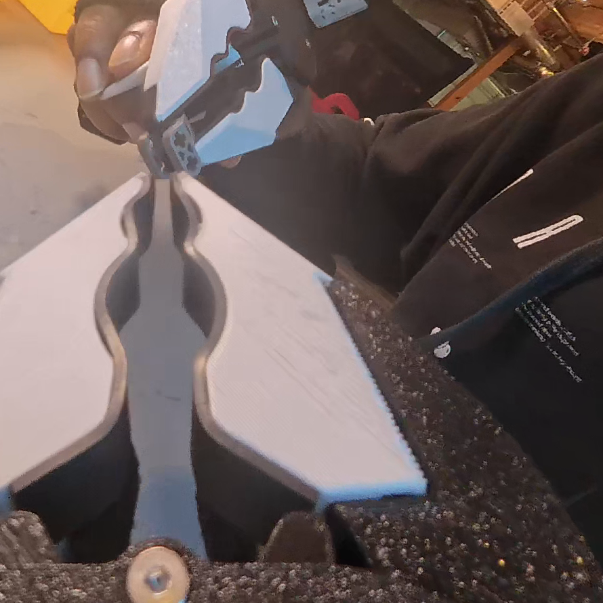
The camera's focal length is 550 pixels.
(1) Judging from the image, how far is the connector at (183, 150) from the spot at pixel (255, 433)? I need it in centimetres. Tell me briefly.
Solution: It comes to 10.5 cm.
(2) The connector at (183, 150) is how far from the camera? I need it in centimetres. Tell me briefly.
Solution: Around 15.4 cm.
(3) What's the range from the camera to the spot at pixel (26, 161)? I need it in centimetres. Tell me briefly.
Solution: 26.4 cm from the camera.
(4) Looking at this photo, what's the depth of the spot at pixel (255, 433)? I need it in centimetres. Tell me briefly.
Solution: 7.4 cm or so.
(5) For this image, determine the depth of the spot at pixel (405, 108). I need it in centimetres. Tell me briefly.
Solution: Roughly 136.2 cm from the viewpoint.
(6) Which is closest to the camera between the spot at pixel (561, 492) and the spot at pixel (36, 32)? Tell me briefly.
Solution: The nearer one is the spot at pixel (561, 492).
(7) Compute the depth of the spot at pixel (339, 425) in camera coordinates. I need it in centimetres. Tell me briefly.
Solution: 7.7 cm, roughly.
